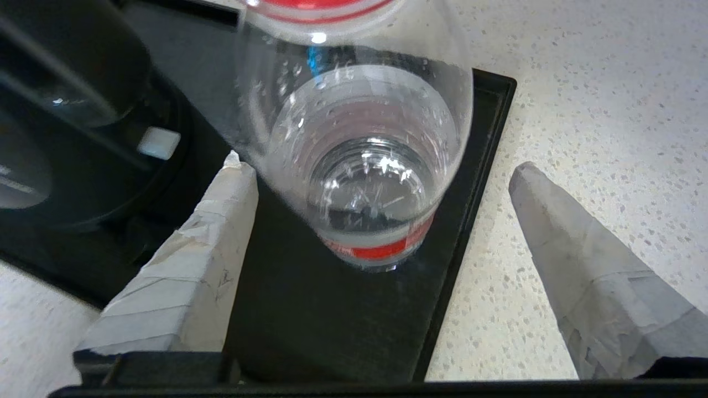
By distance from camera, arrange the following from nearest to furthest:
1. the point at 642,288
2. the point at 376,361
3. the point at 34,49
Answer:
the point at 642,288 < the point at 34,49 < the point at 376,361

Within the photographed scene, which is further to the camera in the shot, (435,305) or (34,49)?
(435,305)

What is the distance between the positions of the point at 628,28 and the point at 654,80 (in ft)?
0.133

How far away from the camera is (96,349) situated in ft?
0.214

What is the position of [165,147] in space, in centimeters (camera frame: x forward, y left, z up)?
(21.9, 11.8, 3.3)

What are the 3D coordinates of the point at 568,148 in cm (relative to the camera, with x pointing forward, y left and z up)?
(22.4, -13.4, 3.4)

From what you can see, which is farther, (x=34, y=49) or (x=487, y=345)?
(x=487, y=345)

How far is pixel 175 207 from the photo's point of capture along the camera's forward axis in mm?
241

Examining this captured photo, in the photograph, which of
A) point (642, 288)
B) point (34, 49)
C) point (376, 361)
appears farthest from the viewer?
point (376, 361)

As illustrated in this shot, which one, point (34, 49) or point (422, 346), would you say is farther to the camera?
point (422, 346)

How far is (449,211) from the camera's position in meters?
0.220

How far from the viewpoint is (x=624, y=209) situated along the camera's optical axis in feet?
0.688

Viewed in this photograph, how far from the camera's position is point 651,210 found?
20.8 centimetres

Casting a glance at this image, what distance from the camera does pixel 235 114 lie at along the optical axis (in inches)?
10.36

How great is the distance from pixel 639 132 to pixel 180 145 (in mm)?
297

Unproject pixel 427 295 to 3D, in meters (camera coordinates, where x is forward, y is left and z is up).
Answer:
(0.206, -0.041, -0.054)

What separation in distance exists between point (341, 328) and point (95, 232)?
170 mm

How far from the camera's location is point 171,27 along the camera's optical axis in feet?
0.954

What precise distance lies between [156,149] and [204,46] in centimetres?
11.3

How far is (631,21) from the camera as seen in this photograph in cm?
23.5

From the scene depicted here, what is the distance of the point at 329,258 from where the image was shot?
220mm

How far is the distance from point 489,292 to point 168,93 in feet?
0.792

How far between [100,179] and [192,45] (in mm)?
139
